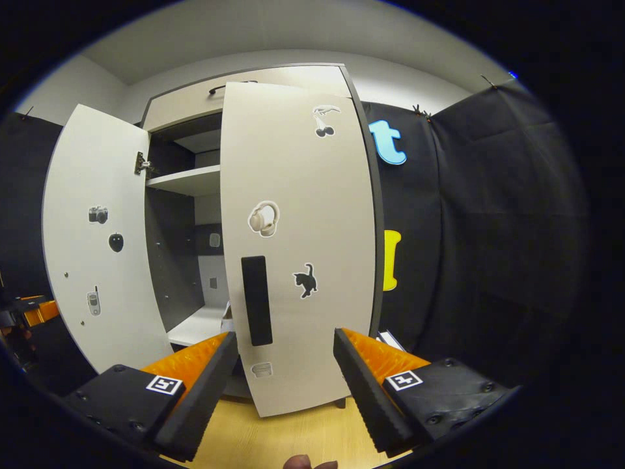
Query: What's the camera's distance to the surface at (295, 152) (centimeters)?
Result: 32.9
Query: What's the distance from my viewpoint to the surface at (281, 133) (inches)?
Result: 12.5
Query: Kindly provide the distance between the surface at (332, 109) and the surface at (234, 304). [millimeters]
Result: 449
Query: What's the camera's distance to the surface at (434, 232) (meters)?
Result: 0.983
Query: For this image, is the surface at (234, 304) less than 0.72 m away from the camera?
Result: Yes
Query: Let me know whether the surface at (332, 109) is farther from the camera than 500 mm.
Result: No
